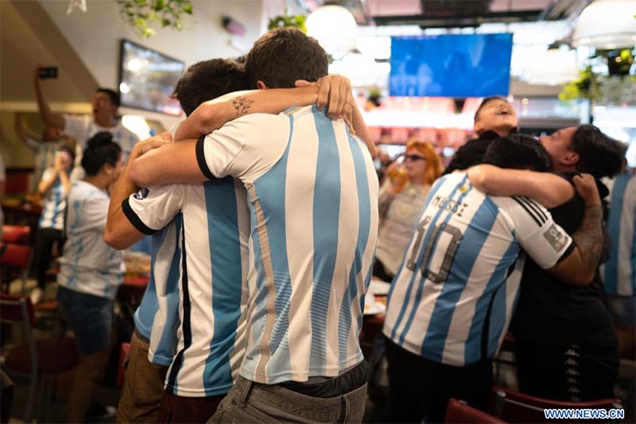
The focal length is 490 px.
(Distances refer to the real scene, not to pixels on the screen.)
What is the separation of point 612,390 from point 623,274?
203 cm

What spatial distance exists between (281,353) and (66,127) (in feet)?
13.2

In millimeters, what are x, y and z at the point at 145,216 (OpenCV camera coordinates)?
(-444, 12, 1274)

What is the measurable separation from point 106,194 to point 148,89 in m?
3.32

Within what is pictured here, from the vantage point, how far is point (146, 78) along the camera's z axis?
5723mm

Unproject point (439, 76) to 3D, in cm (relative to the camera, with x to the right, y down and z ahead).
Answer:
(92, -103, 377)

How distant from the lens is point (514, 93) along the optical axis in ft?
41.1

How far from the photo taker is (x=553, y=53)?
4.73m

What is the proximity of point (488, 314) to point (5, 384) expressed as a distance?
5.29 feet

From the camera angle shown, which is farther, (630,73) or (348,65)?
(348,65)

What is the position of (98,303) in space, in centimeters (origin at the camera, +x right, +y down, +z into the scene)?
(-121, 51, 273)

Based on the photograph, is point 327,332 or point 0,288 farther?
point 0,288

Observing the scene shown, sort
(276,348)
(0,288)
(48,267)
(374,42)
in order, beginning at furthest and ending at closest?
(374,42)
(48,267)
(0,288)
(276,348)

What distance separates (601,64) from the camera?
144 inches

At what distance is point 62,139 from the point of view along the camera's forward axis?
668 cm

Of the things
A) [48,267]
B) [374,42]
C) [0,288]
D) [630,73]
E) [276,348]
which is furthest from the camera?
[374,42]

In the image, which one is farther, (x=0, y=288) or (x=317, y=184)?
(x=0, y=288)

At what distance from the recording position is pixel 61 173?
5.27 m

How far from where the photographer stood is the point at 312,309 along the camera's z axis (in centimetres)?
111

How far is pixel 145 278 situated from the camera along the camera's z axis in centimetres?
316

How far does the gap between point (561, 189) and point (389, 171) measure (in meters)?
2.00

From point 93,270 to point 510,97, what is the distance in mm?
11656

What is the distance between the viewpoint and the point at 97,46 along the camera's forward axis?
492 cm
